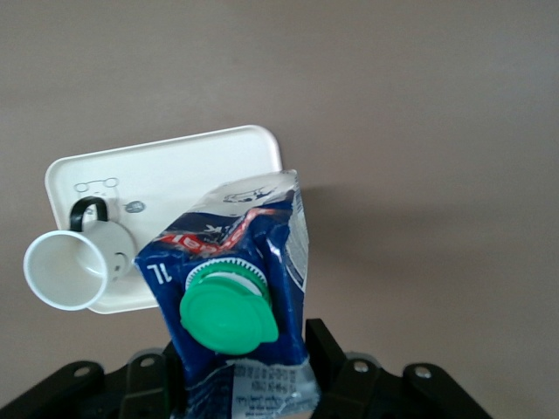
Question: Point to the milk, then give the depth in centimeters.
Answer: (244, 288), 10.9 cm

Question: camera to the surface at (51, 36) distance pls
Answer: 41.9 cm

